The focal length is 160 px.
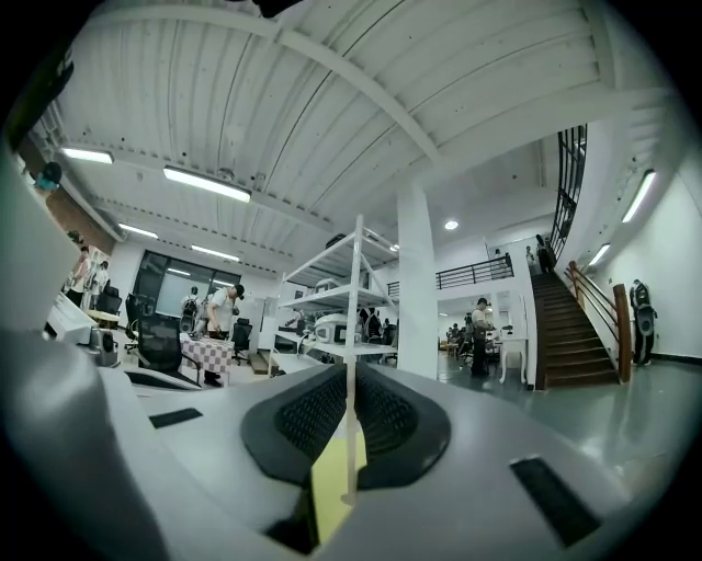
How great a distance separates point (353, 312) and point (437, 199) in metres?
5.668

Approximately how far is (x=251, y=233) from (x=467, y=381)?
197.81 inches

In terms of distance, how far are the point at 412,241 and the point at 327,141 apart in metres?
1.291

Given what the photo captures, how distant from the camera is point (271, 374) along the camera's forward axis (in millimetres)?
2239

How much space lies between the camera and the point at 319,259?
1.610m

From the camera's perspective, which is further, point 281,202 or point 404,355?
point 281,202

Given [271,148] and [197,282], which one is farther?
[197,282]

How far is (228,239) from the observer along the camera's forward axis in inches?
128.15

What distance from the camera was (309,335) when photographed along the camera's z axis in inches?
56.14

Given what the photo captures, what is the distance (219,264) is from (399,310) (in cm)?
515.1

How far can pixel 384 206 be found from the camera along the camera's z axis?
1.937 metres

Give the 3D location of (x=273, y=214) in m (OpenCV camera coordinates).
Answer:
(-1.308, -1.137, 2.491)

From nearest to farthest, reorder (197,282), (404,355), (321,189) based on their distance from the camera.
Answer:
(404,355)
(321,189)
(197,282)

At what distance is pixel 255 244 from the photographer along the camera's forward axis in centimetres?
353.8

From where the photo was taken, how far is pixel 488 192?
13.851ft

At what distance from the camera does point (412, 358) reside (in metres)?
1.078

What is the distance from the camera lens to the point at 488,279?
5.117 metres

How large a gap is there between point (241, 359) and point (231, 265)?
267.3 cm

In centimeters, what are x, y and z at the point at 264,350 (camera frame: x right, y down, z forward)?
(-259.2, 200.0, 438.9)

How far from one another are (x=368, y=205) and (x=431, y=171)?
87.3 centimetres

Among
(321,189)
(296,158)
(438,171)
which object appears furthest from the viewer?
(321,189)

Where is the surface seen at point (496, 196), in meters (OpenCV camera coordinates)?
(4.972, -2.980, 4.298)

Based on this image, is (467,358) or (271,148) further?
(467,358)
